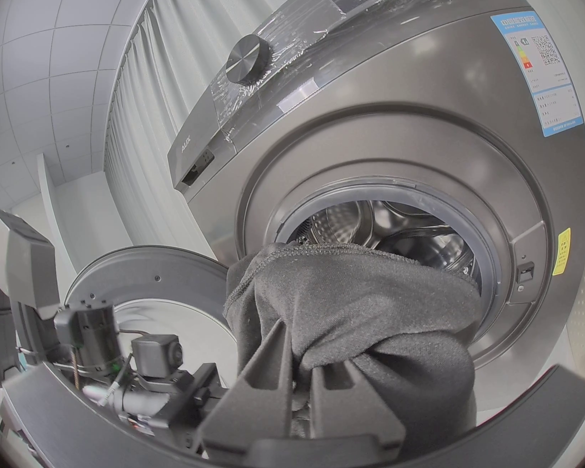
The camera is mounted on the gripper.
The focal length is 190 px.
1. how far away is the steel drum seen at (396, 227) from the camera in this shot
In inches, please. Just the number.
17.3
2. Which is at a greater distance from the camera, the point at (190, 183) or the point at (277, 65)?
point at (190, 183)
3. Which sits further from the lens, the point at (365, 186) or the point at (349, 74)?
point at (365, 186)
